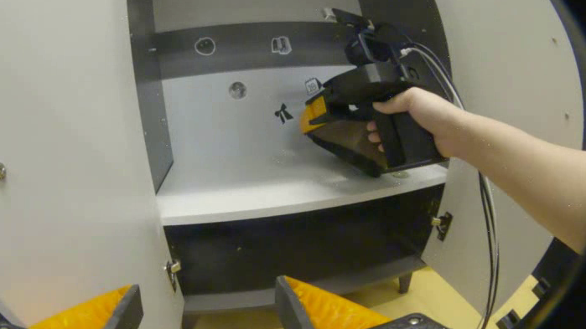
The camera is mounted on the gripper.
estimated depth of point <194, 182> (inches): 16.5
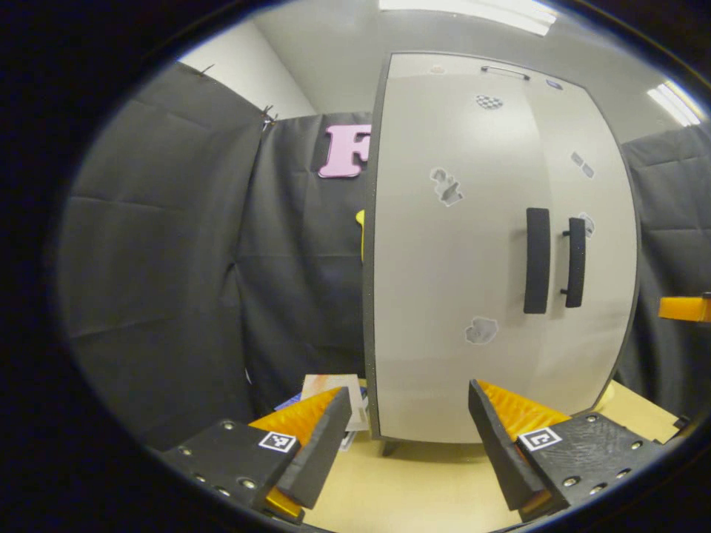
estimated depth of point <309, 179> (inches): 37.6
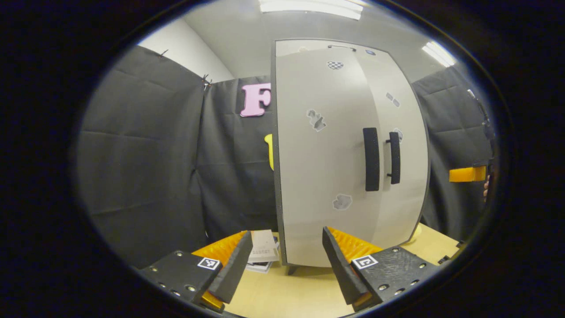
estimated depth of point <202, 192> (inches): 35.2
